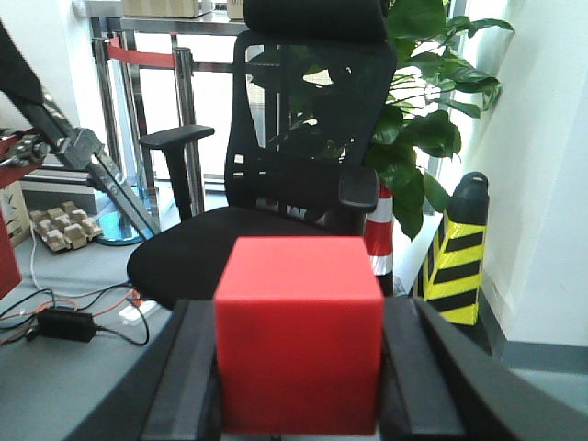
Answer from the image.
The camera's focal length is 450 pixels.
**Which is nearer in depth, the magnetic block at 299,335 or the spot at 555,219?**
The magnetic block at 299,335.

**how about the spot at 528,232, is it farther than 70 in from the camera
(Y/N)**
N.

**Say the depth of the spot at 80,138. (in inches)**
47.8 in.

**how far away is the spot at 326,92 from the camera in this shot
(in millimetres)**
1267 mm.

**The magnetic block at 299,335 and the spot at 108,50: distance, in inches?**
79.5 in.

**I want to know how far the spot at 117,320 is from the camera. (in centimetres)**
163.6 cm.

